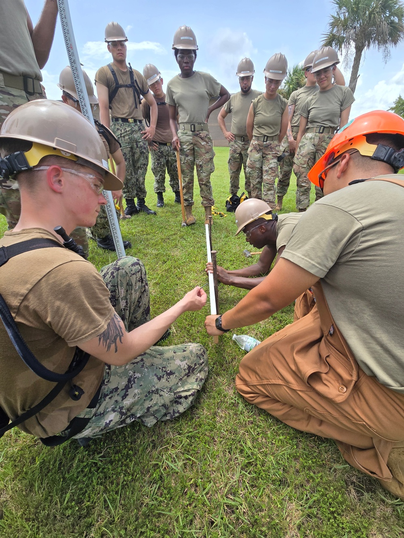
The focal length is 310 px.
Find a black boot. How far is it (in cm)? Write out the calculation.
Position in the image: (110, 243)
Endpoints: (97, 242), (131, 245)
Apparent size = √((131 − 97)² + (245 − 242)²) = 34 px
Physical size ≈ 25.0 cm
Depth = focal length × physical size / apparent size = 310 × 25.0 / 34 = 227.9 cm
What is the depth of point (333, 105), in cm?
246.9
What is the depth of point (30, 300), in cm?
72.0
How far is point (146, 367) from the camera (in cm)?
107.0
